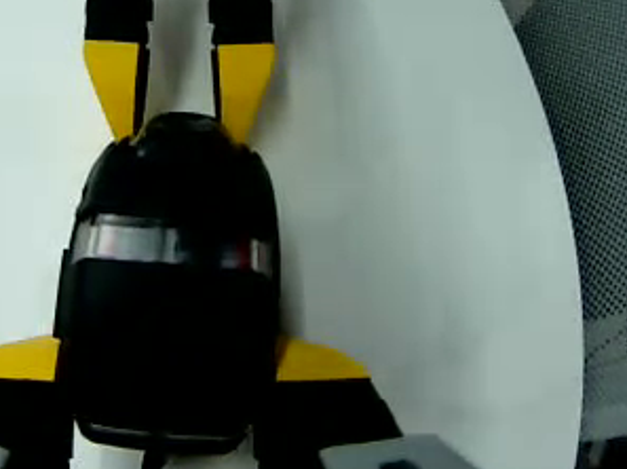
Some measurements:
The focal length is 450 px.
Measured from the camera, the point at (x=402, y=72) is 21.8 cm away.
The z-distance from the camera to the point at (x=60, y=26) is 17.4 cm.
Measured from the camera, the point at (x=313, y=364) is 10.8 cm away.
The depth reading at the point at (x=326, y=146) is 19.3 cm.
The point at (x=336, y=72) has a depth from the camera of 20.6 cm.
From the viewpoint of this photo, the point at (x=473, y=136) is 21.8 cm away.
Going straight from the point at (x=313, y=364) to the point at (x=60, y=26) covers 19.1 cm.
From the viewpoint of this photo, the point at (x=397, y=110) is 21.0 cm away.
